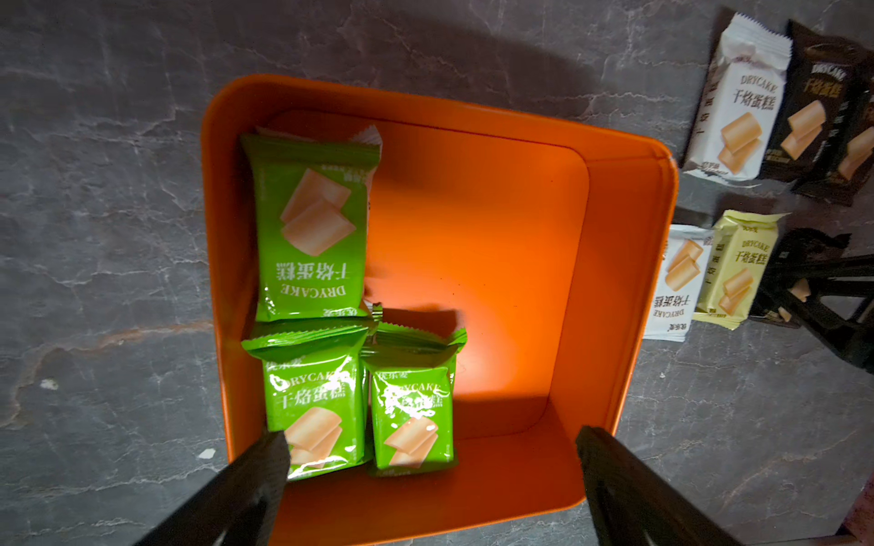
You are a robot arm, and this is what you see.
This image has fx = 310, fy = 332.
Q: Would a 1in advance of the TCP along its approach vector fall short of the green packet located at (311,179)? (Y/N)
A: Y
Q: Give the end-effector-frame move to the pale yellow packet located at (744,237), all three parts.
A: right by 8.5in; up by 0.4in; forward by 5.4in
Q: How much left-right adjustment before the fingers are lined up with the white packet located at (742,97)?
A: right by 7.3in
